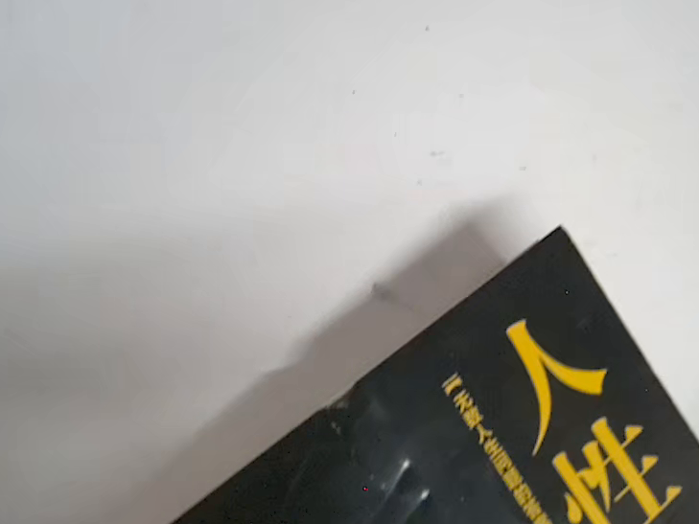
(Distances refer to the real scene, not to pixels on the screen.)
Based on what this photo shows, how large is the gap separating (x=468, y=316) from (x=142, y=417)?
9.1cm

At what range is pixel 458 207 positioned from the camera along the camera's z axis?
0.215 m

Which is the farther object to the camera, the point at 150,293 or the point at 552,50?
the point at 552,50

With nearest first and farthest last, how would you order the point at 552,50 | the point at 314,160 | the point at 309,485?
the point at 309,485, the point at 314,160, the point at 552,50

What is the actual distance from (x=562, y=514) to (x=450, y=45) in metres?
0.153

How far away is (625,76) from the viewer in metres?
0.257

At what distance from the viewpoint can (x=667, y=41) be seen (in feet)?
0.888

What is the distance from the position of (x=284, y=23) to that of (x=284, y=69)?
0.052 feet

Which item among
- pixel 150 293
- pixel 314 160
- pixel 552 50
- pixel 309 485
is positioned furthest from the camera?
pixel 552 50

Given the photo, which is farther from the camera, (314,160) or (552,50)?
(552,50)

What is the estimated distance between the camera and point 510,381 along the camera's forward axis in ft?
0.568

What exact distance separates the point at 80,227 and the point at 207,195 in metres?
0.035

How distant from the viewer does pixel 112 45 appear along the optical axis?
19.9cm

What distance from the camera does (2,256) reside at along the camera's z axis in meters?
0.171

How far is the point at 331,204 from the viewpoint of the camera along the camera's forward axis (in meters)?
0.202

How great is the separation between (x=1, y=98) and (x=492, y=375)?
151 mm

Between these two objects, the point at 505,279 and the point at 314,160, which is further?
the point at 314,160

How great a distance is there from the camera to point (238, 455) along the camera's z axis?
172 mm

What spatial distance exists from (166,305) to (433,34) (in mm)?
130

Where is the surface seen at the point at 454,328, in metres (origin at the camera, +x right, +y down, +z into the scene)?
(0.029, 0.018, 0.174)

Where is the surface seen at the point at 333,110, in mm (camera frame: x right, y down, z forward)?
(-5, -44, 213)

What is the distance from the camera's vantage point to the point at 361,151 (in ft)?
0.693

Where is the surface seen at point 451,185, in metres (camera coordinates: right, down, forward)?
(0.034, -0.023, 0.217)
